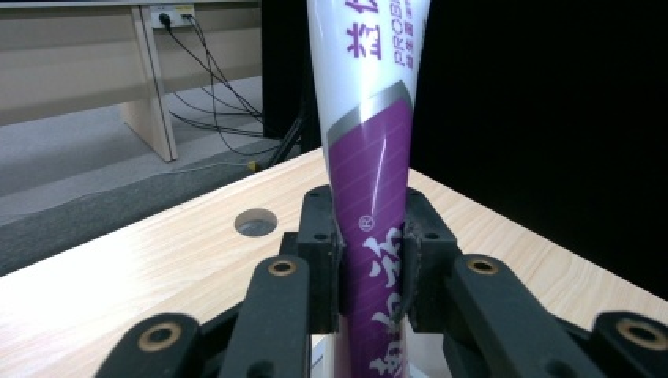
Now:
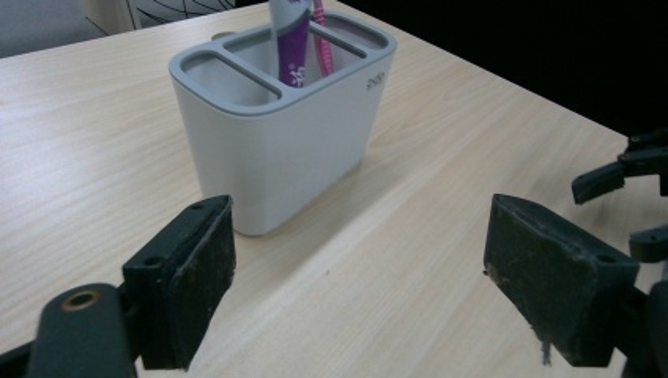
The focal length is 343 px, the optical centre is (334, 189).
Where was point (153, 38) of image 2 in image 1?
[170, 228]
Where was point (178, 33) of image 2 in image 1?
[199, 217]
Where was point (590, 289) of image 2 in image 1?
on the gripper
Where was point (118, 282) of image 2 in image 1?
out of view
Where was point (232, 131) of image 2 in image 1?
out of view
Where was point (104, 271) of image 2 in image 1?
out of view
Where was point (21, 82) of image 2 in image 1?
[1, 327]
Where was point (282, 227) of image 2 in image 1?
out of view
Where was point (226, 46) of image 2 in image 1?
out of view
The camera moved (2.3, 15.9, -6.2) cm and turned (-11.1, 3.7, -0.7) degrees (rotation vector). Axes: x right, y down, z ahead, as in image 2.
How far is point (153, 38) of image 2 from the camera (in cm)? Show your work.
In image 1: (170, 228)
Lens distortion: small
With the camera's turn undone = (170, 228) rotated by (11.1, -3.7, 0.7) degrees = (142, 159)
Shift in y = 159 - 38 = 121 px
Pixels from centre = 159 - 189 = -30 px
Depth = (focal length * move down - pixels from centre * move ahead) / shift = (343 * 15.9 - (-30) * (-6.2)) / 121 = (5453.7 - 186) / 121 = 5267.7 / 121 = 43.5 cm
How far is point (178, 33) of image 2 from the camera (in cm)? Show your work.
In image 1: (199, 217)
Lens distortion: small
With the camera's turn undone = (199, 217) rotated by (11.1, -3.7, 0.7) degrees = (172, 148)
Shift in y = 148 - 33 = 115 px
Pixels from centre = 148 - 189 = -41 px
Depth = (focal length * move down - pixels from centre * move ahead) / shift = (343 * 15.9 - (-41) * (-6.2)) / 115 = (5453.7 - 254.2) / 115 = 5199.5 / 115 = 45.2 cm
